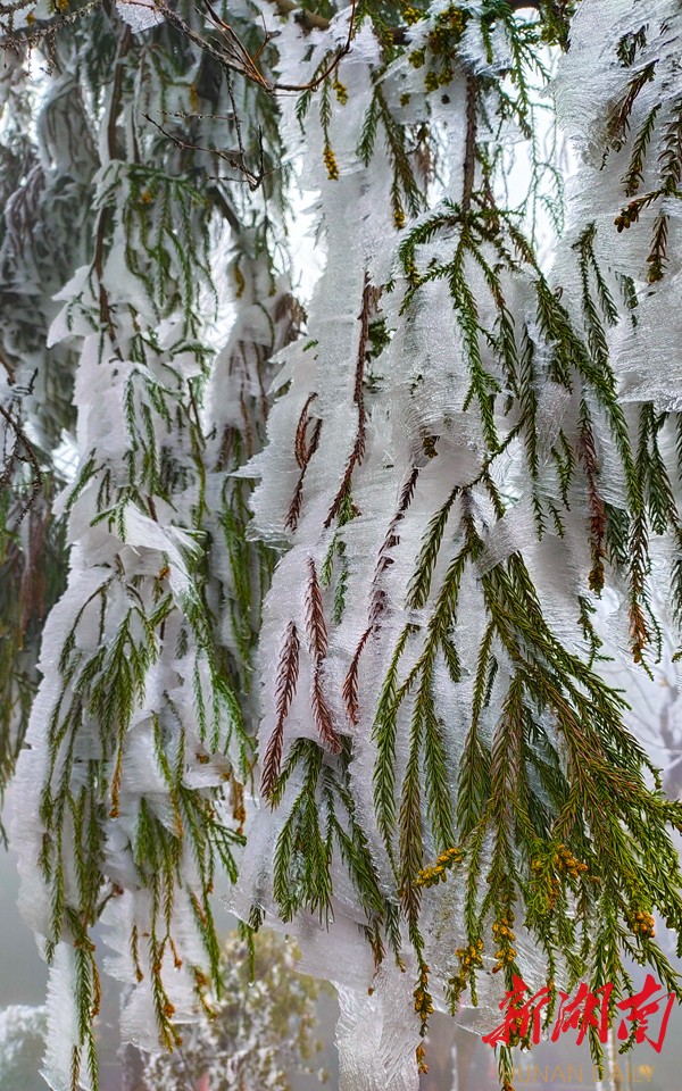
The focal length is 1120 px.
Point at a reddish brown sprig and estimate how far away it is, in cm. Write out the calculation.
Location: (376, 598)
Opposite edges: (351, 723), (413, 466)
Apparent span = √((413 − 351)² + (723 − 466)²) = 264 px
Real span ≈ 18.0 cm
Distance from the camera = focal length × real span ÷ apparent span = 1120 × 18.0 ÷ 264 = 76.4 cm
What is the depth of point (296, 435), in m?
0.94
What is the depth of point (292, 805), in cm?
78.6
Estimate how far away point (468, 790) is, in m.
0.72
